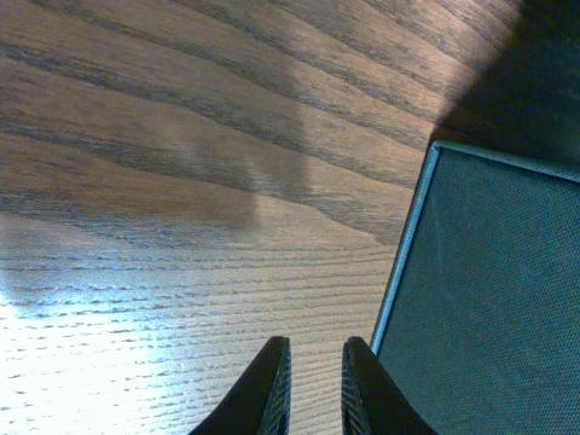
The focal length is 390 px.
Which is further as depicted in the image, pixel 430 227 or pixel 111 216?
pixel 430 227

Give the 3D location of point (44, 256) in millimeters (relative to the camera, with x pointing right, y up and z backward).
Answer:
(-57, -9, -95)

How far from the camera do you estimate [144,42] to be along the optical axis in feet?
0.290

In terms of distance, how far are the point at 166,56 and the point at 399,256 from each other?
0.108 m

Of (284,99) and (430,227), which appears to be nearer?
(284,99)

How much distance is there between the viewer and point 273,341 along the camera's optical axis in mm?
89

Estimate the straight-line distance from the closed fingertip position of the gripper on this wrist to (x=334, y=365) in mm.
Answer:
72

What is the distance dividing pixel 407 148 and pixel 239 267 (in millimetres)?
71

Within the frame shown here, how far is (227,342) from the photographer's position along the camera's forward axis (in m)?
0.130

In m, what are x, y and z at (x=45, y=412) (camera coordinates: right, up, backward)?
(-0.066, -0.053, -0.109)

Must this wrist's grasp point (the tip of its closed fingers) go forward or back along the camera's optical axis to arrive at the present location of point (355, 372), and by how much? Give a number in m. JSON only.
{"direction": "back", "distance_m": 0.022}

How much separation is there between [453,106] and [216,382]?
12.8 centimetres

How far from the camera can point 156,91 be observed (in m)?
0.093

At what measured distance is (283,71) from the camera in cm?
10.5

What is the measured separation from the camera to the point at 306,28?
0.104 m

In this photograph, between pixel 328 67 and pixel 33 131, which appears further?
pixel 328 67

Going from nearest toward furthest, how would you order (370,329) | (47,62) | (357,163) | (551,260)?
(47,62), (551,260), (357,163), (370,329)

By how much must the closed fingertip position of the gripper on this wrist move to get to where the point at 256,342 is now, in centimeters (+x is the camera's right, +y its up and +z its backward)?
(-1.6, -0.9, -4.1)

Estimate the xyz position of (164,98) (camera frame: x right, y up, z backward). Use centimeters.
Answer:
(-2.9, 2.8, -9.4)

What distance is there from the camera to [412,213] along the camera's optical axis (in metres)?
0.148

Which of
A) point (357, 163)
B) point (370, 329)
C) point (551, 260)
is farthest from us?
point (370, 329)

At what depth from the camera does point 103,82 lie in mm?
88

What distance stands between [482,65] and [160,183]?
12.0cm

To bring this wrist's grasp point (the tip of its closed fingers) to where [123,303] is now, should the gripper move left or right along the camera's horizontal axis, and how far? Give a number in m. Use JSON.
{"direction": "left", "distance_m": 0.050}

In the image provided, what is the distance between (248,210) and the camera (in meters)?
0.116

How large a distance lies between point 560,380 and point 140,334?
4.58 inches

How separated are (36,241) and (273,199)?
60 millimetres
